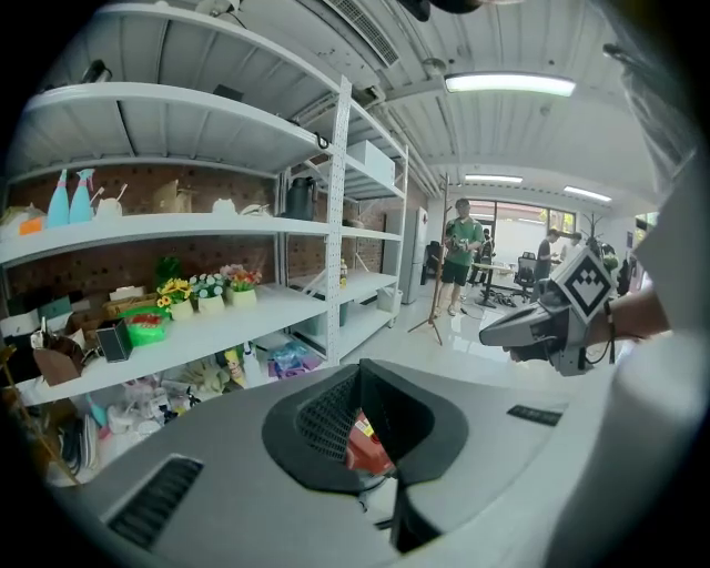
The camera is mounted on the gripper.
Prompt: I'm trying to tell which is farther from the camera, point 205,316 or point 433,322.
Response: Point 433,322.

Prompt: If I'm looking through this camera, how far away is point 416,256, in feet?
Response: 7.9 feet.

Prompt: Is point 412,226 out past 9.7 feet from the camera?
Response: No.

